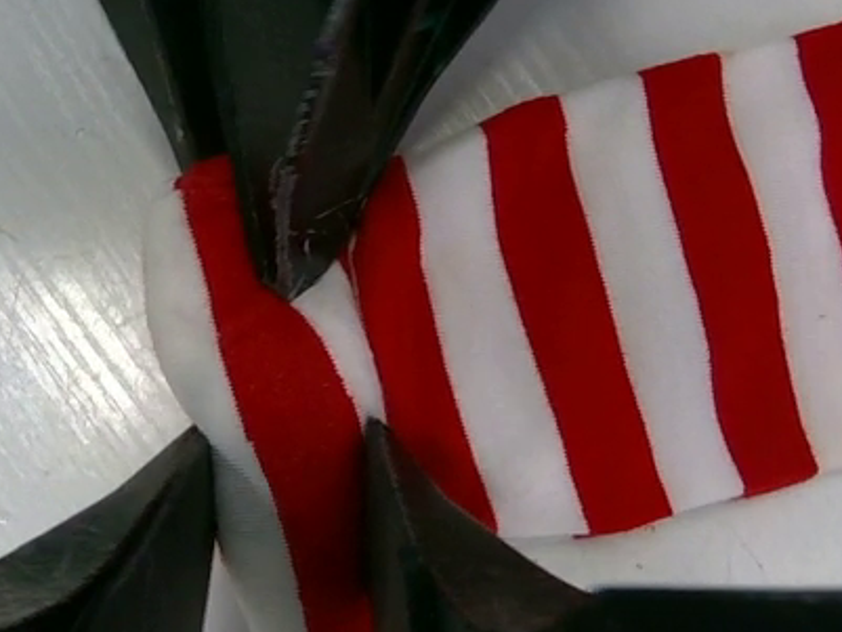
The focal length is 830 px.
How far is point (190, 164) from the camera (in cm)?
13.9
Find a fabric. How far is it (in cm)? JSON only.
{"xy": [668, 290], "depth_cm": 15.5}
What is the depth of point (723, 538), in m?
0.16
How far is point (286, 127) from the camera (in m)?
0.11
